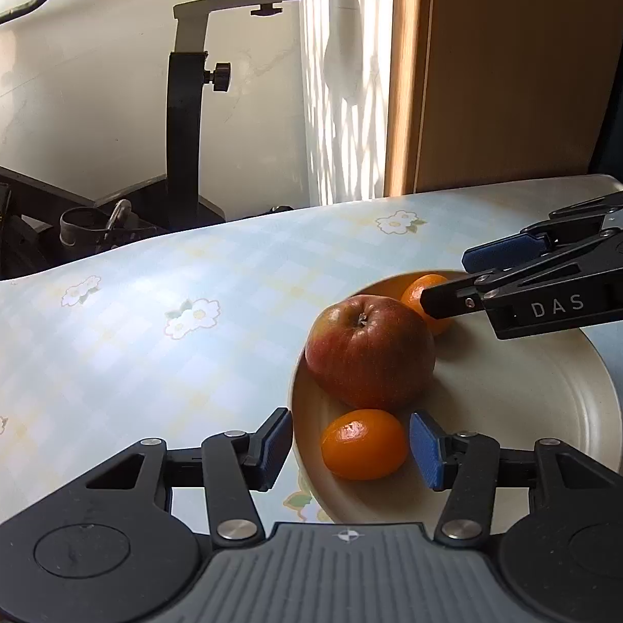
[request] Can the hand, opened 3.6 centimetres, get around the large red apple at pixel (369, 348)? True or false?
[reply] False
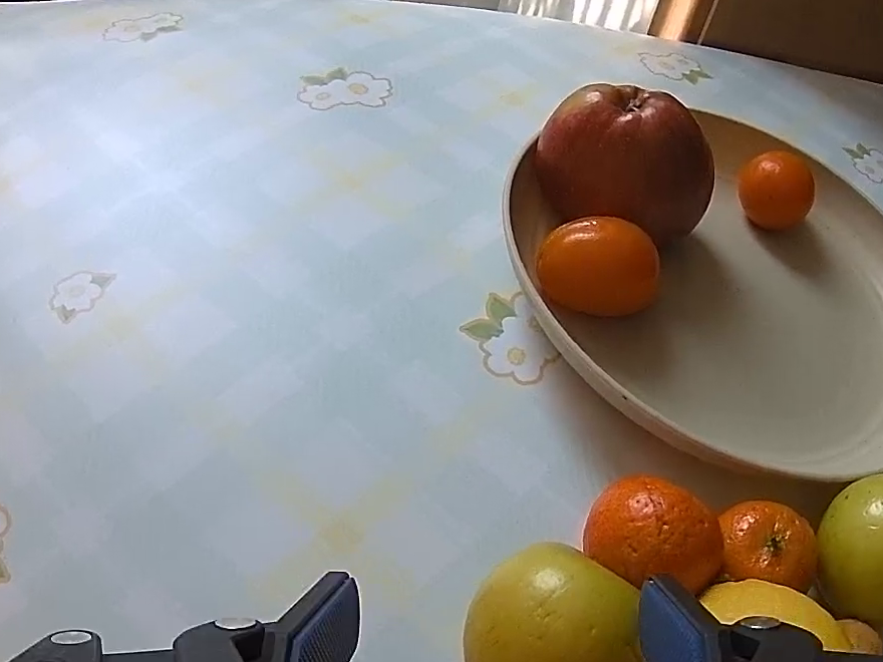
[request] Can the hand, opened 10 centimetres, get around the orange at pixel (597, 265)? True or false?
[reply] True
